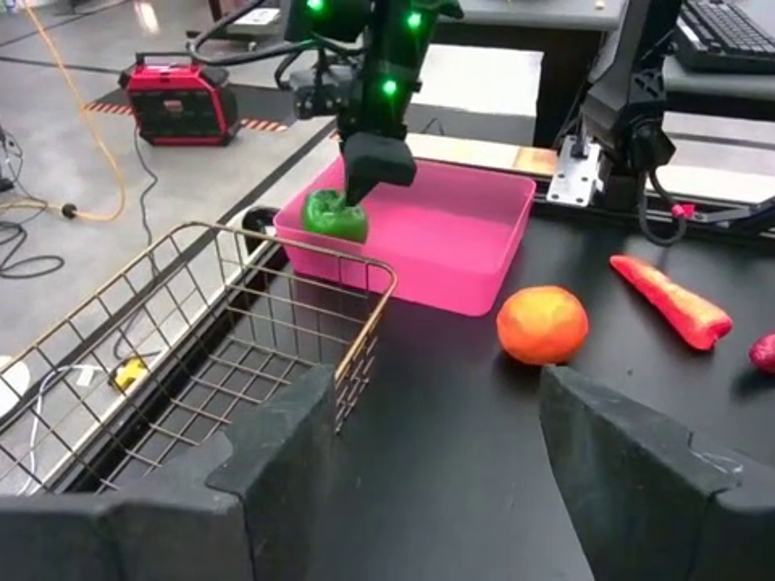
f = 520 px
1. To switch this shot from landscape to portrait, suppose you rotate it a quarter turn to the left, counterclockwise. Would the green pepper near (331, 218) then sit above or below the red pepper near (695, 315)?
below
2. Measuring how far the red pepper near (695, 315) is from the green pepper near (331, 218), with the tape's end hooked on the red pepper near (695, 315), which way does the tape run across the photo: left or right?
left
3. If your eyes travel down the frame, which of the green pepper near (331, 218) or the red pepper near (695, 315) is the final one they meet?
the red pepper
